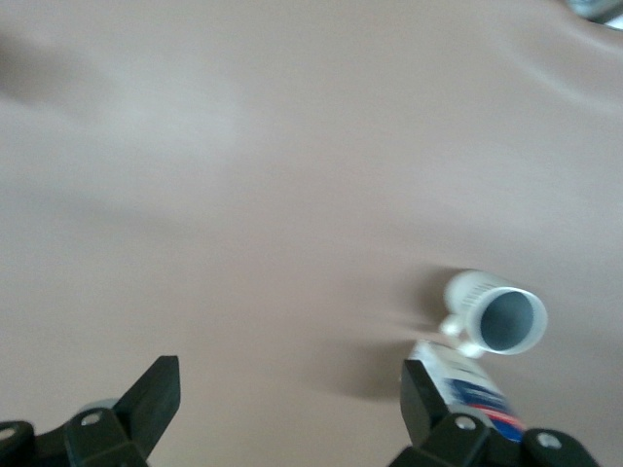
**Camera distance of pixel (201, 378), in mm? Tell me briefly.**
Relative to the camera, pixel (201, 378) sits at a depth of 557mm.

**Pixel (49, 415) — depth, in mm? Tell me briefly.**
Pixel (49, 415) has a depth from the camera of 572mm.

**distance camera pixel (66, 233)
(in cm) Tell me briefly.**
Pixel (66, 233) appears at a camera distance of 52.6cm.

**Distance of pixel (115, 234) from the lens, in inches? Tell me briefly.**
The distance between the lens and pixel (115, 234) is 20.7in.

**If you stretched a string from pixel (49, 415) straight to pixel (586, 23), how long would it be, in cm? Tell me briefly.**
The real-world distance between pixel (49, 415) and pixel (586, 23) is approximately 92.8cm.

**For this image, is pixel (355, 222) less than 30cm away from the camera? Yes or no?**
no

